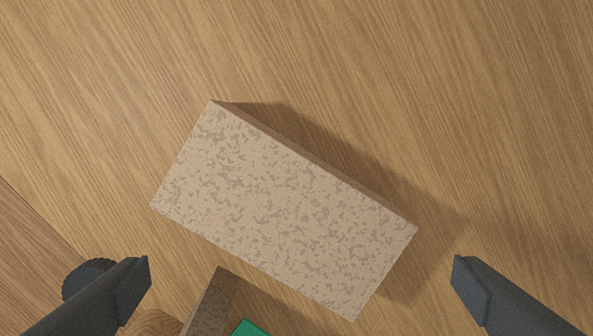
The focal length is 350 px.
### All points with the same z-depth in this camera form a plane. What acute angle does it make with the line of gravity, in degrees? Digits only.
81

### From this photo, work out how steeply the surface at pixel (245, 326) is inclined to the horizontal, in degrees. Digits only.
1

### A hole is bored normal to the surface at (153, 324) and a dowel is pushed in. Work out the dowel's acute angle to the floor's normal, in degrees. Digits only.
90

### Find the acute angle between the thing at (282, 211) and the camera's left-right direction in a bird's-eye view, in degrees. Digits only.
32

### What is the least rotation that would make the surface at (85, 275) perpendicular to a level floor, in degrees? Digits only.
90

